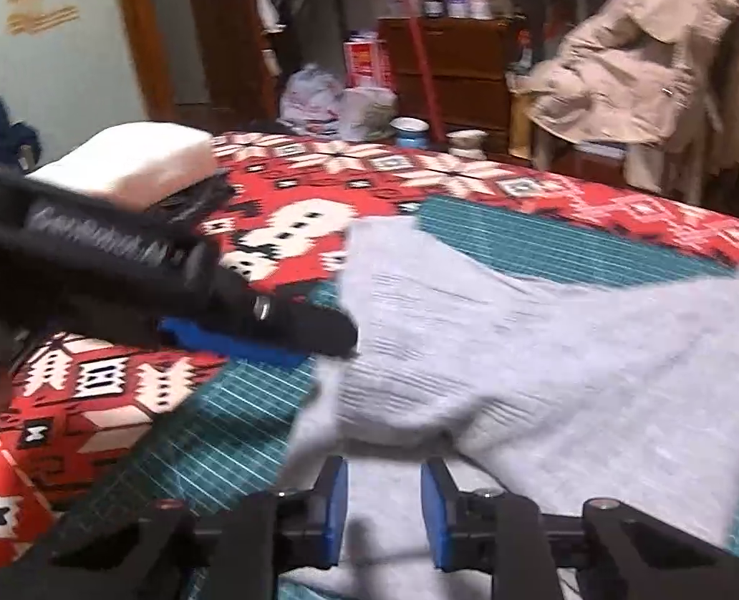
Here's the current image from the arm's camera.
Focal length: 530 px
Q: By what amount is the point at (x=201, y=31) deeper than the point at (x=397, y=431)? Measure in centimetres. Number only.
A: 243.4
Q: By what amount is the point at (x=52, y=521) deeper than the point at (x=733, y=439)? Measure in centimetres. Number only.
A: 3.6
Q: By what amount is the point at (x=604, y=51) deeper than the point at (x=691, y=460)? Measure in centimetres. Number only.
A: 76.5
